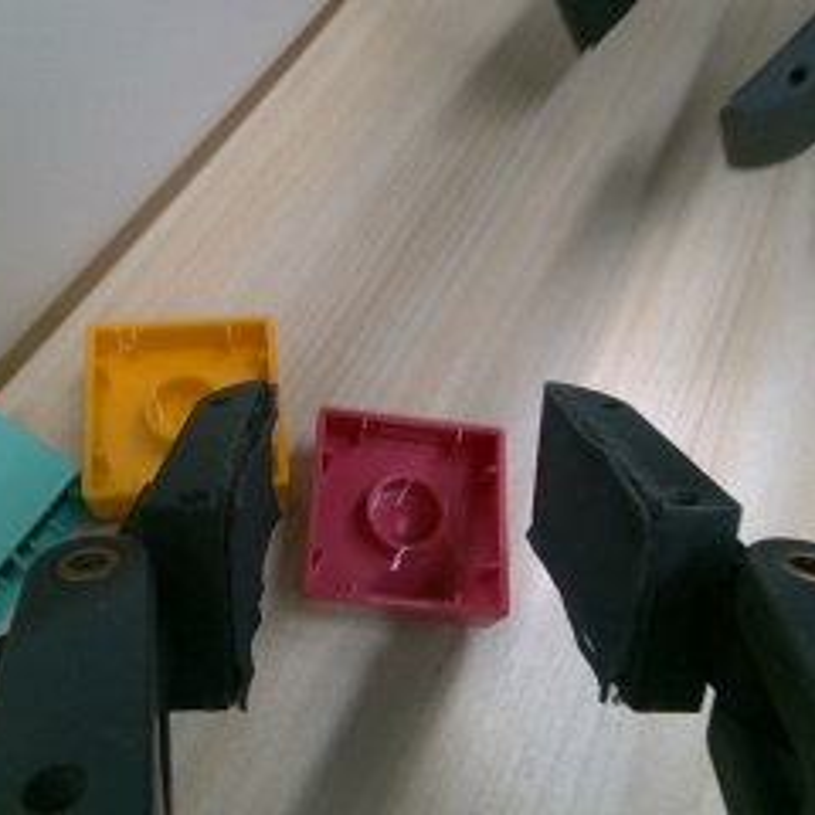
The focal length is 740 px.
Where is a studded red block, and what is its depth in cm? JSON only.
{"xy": [409, 480], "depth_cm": 12.1}
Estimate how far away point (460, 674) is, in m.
0.120
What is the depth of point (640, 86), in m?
0.192
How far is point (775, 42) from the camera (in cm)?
20.7
